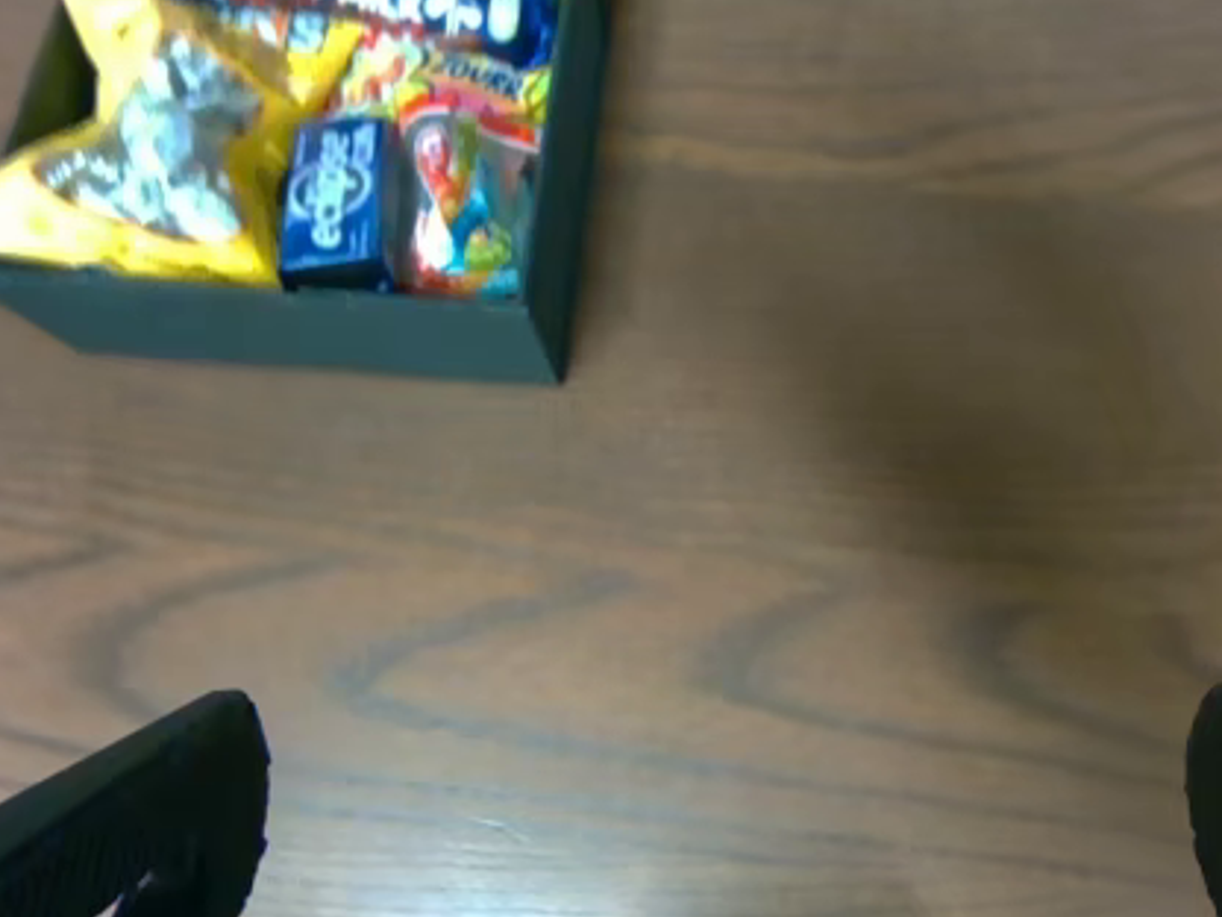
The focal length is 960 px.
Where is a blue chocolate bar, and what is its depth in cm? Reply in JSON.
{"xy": [342, 239], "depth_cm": 34.2}
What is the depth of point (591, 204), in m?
0.416
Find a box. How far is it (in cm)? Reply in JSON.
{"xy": [165, 318], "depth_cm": 34.9}
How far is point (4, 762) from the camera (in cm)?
34.2
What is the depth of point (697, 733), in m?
0.349
